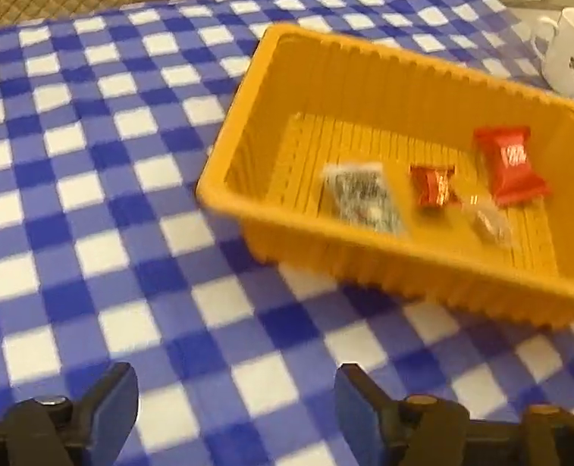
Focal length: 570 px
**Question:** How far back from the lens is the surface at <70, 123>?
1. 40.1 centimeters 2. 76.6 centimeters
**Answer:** 1.

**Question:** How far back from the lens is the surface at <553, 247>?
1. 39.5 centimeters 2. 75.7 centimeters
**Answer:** 1.

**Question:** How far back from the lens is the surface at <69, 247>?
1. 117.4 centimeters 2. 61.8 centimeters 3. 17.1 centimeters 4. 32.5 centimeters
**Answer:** 4.

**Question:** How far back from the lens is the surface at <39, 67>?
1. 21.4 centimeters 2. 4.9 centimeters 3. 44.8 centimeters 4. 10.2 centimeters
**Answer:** 3.

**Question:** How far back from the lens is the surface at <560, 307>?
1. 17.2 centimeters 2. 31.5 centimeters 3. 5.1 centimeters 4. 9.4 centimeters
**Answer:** 2.

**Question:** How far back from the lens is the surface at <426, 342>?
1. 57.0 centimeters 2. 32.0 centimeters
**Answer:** 2.

